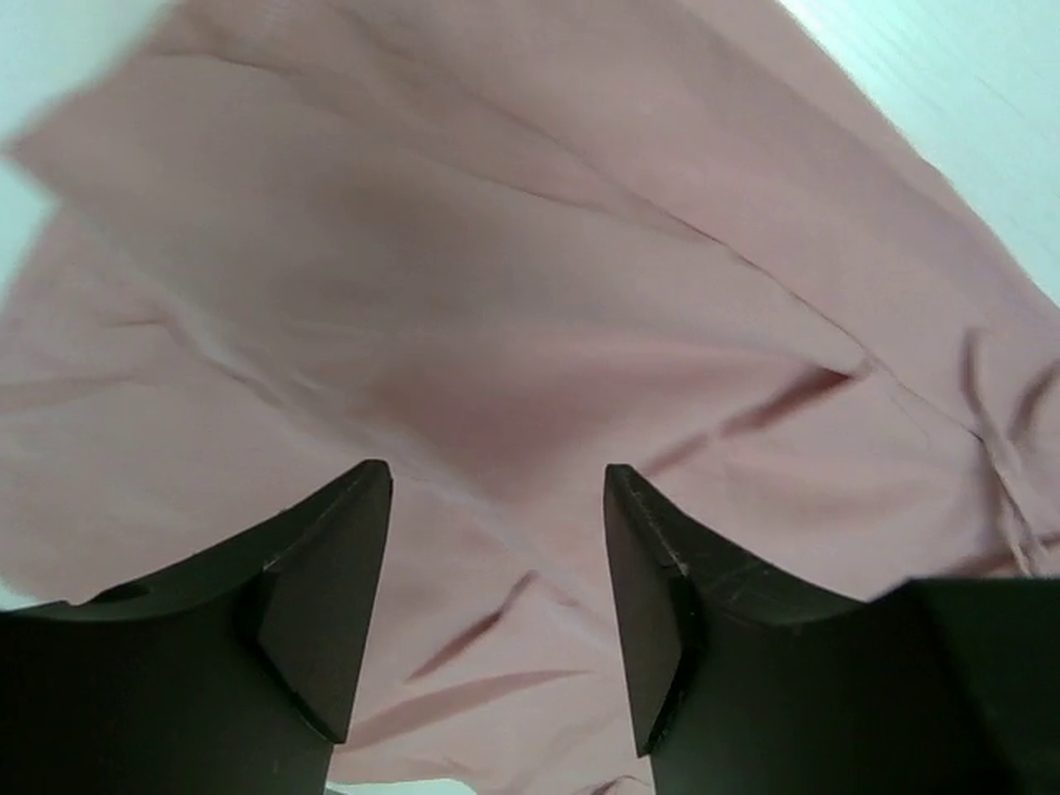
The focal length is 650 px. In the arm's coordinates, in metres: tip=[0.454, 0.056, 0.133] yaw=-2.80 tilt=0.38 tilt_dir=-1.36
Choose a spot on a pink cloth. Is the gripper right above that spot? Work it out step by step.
Pink cloth: at (494, 247)
Spot straight below the gripper: (490, 297)
Error right in the image ~ 0.003 m
Error up in the image ~ 0.019 m
Image right, in the arm's axes = (cos(yaw), sin(yaw)) = (cos(-2.80), sin(-2.80)) = (-0.942, -0.335)
Image up, in the arm's axes = (-sin(yaw), cos(yaw)) = (0.335, -0.942)
Move = error right * image right + error up * image up = 0.003 * (-0.942, -0.335) + 0.019 * (0.335, -0.942) = (0.004, -0.019) m
Target = tip + move = (0.454, 0.056) + (0.004, -0.019) = (0.458, 0.037) m
Length of the move = sqrt(0.004**2 + (-0.019)**2) = 0.019 m
Lined up (within 0.02 m)? 0.019 < 0.02, so yes
